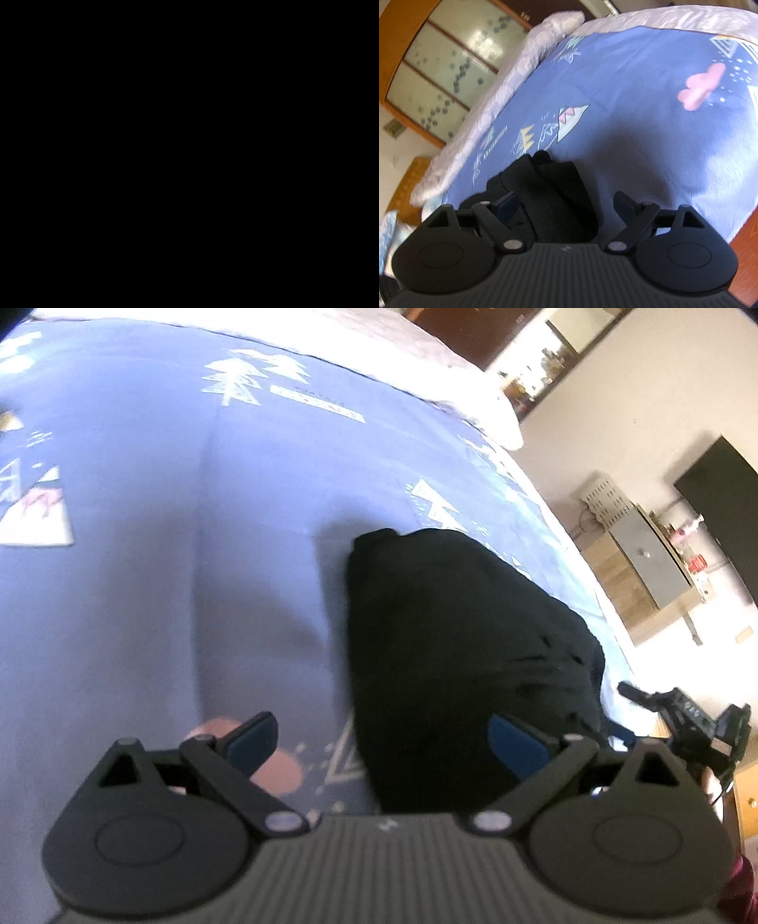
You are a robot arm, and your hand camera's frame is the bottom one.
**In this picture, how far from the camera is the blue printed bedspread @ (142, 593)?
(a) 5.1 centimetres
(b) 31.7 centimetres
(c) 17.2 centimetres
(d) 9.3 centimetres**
(c) 17.2 centimetres

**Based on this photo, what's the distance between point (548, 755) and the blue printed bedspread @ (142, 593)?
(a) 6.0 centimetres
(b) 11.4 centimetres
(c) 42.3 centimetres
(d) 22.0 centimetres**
(d) 22.0 centimetres

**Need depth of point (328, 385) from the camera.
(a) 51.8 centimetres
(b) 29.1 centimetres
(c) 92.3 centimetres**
(a) 51.8 centimetres

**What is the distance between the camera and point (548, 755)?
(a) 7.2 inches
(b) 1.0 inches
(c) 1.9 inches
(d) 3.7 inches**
(d) 3.7 inches

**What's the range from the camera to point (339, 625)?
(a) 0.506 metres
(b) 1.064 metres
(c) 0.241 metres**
(c) 0.241 metres

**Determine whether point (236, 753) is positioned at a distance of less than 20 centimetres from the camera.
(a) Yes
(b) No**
(a) Yes

